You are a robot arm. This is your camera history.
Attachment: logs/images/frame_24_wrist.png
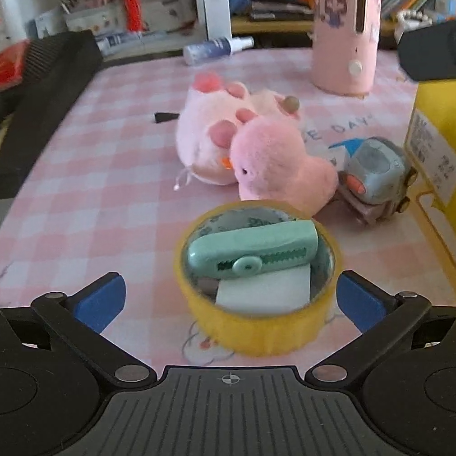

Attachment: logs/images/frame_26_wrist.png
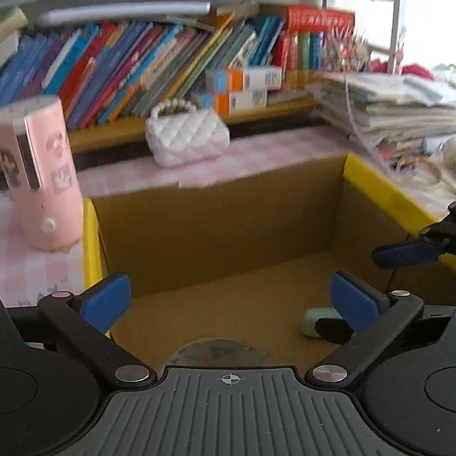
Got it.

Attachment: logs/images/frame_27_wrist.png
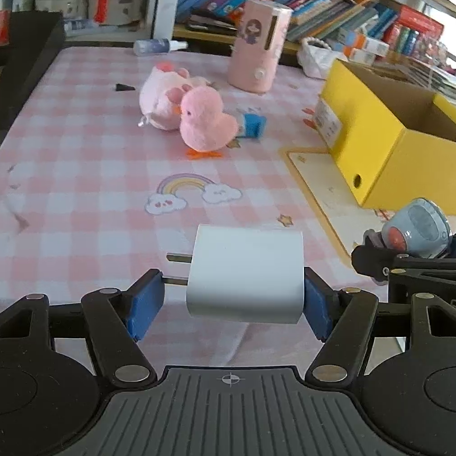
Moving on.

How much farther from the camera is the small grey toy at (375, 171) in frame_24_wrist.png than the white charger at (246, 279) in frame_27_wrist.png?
72 mm

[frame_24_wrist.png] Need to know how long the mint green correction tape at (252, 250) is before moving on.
about 73 mm

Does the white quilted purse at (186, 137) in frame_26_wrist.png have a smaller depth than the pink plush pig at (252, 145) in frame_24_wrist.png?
nope

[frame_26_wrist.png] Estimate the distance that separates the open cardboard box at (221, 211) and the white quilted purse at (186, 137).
about 264 mm

